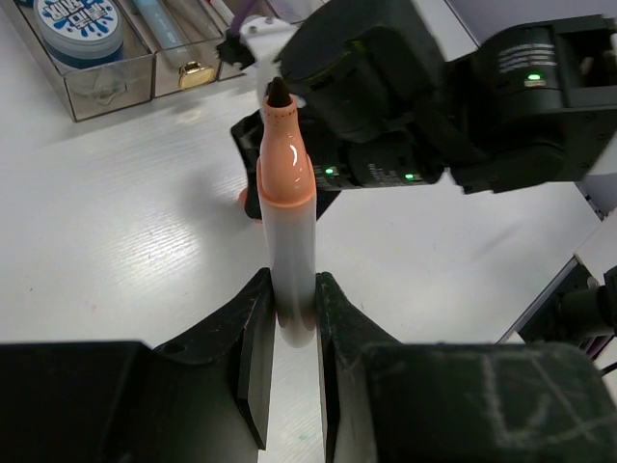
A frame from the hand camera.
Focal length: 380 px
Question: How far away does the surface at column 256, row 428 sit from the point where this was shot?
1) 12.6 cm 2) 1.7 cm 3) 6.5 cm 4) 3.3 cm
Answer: 3)

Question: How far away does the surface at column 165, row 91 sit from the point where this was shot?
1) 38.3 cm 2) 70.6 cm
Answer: 1)

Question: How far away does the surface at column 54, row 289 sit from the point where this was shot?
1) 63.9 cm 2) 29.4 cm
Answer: 2)

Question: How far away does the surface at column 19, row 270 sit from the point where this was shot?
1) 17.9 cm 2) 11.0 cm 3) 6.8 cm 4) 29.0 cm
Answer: 4)

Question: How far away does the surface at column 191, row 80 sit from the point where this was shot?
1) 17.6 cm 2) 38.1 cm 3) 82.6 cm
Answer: 2)

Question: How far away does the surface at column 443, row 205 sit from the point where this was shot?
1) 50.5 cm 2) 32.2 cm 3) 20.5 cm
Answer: 1)

